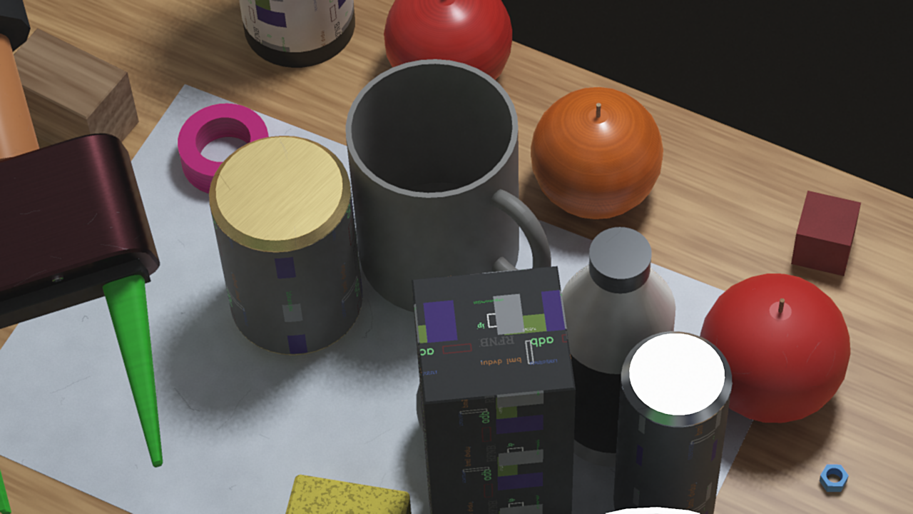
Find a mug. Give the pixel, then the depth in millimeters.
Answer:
(436, 152), 1309 millimeters

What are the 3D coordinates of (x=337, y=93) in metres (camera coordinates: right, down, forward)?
(-0.071, -0.097, 1.377)

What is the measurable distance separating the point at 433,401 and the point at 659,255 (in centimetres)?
32.3

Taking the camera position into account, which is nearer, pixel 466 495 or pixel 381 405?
pixel 466 495

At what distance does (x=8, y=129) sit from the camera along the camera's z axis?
1.007 meters

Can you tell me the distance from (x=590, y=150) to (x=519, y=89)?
11.9 cm

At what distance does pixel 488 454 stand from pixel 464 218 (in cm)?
19.2

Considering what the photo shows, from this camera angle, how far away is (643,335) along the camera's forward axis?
113.5 cm

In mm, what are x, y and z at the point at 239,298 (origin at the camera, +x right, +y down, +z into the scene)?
(-117, 22, 1244)

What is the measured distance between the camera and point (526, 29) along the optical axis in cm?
183.6

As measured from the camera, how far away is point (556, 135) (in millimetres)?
1279

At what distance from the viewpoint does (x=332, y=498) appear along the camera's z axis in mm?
1188

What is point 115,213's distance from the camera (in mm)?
987

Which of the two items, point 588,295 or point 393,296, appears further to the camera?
point 393,296

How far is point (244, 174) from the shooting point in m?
1.209

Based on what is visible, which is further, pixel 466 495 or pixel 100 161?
pixel 466 495

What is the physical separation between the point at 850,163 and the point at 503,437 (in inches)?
30.93

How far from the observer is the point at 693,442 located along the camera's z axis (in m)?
1.110
